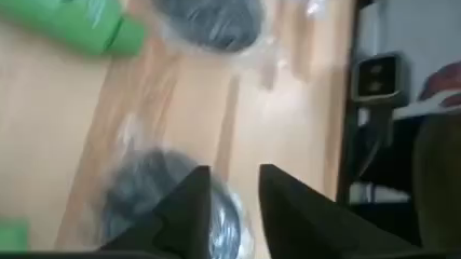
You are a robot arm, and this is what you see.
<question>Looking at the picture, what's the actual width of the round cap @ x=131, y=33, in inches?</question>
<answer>0.6 inches</answer>
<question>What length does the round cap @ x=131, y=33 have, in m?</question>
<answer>0.021 meters</answer>
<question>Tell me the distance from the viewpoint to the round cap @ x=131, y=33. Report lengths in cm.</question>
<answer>19.3 centimeters</answer>
